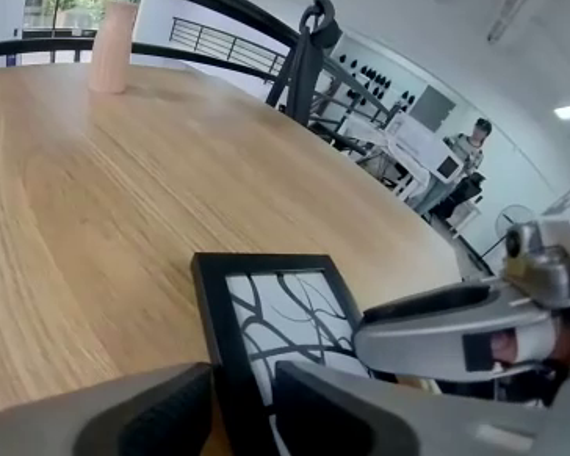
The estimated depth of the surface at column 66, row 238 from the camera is 104 mm.
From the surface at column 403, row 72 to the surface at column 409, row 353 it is 7007 mm.
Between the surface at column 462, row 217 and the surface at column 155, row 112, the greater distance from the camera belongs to the surface at column 462, row 217.
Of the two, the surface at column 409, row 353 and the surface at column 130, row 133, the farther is the surface at column 130, row 133.
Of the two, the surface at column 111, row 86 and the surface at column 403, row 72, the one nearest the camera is the surface at column 111, row 86.
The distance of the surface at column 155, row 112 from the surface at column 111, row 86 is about 86 mm.
